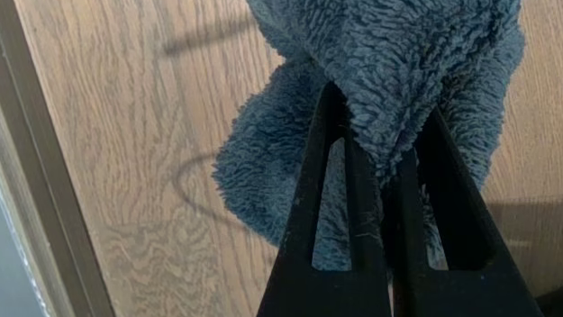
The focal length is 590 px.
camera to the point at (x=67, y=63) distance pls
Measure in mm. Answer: 519 mm
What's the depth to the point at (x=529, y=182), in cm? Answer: 53.5 cm
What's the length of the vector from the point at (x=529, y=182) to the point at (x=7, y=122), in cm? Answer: 45.4 cm
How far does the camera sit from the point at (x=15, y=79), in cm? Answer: 49.7 cm
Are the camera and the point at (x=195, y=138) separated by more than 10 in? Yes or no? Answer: yes
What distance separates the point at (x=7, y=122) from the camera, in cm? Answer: 48.7 cm
